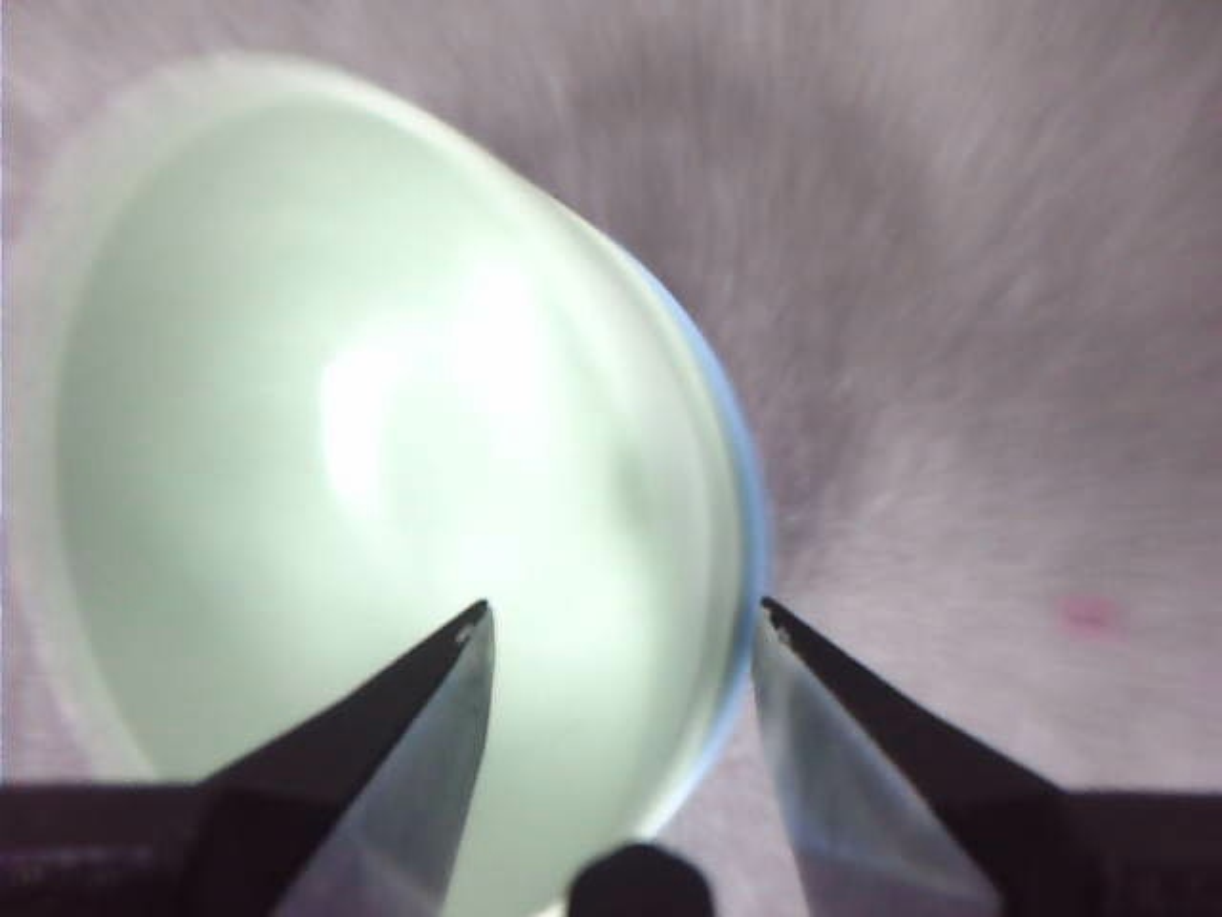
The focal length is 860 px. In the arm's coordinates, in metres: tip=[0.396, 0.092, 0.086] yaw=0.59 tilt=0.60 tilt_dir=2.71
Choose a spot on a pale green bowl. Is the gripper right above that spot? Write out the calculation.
Pale green bowl: at (337, 390)
Spot straight below the gripper: (695, 609)
Offset right in the image ≈ -0.088 m
Offset up in the image ≈ 0.050 m
Image right, in the arm's axes = (cos(yaw), sin(yaw)) = (cos(0.59), sin(0.59)) = (0.831, 0.556)
Image up, in the arm's axes = (-sin(yaw), cos(yaw)) = (-0.556, 0.831)
Move = offset right × image right + offset up × image up = -0.088 × (0.831, 0.556) + 0.050 × (-0.556, 0.831) = (-0.101, -0.007) m
Goal = tip + move = (0.396, 0.092) + (-0.101, -0.007) = (0.295, 0.085) m
Distance to move = √((-0.101)² + (-0.007)²) = 0.101 m
Lined up (within 0.02 m)? 0.101 ≥ 0.02, so no
